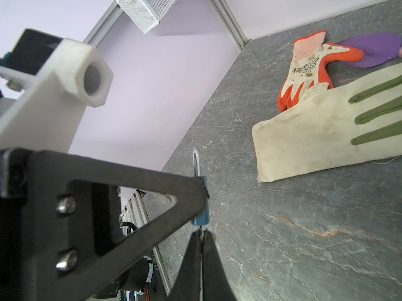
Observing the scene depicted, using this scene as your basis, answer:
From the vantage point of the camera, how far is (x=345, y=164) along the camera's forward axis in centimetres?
25.0

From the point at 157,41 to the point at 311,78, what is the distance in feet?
1.585

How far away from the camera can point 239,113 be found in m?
0.480

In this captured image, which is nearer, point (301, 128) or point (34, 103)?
point (34, 103)

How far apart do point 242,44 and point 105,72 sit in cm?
72.1

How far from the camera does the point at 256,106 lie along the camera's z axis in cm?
44.8

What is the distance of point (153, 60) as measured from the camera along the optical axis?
57.5cm

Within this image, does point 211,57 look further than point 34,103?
Yes

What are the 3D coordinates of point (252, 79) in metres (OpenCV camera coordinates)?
(0.159, -0.205, 0.515)

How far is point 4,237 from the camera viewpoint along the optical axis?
2.64 inches

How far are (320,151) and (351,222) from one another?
104mm

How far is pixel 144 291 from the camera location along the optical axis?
383 mm

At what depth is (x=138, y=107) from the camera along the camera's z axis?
0.590 m

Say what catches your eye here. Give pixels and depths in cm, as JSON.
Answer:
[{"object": "blue padlock", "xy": [201, 219], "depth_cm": 9.3}]

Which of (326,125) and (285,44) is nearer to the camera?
(326,125)

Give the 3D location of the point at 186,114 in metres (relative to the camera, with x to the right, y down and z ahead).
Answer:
(-0.058, -0.135, 0.676)

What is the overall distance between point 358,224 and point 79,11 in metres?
0.729

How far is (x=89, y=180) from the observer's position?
0.260 feet
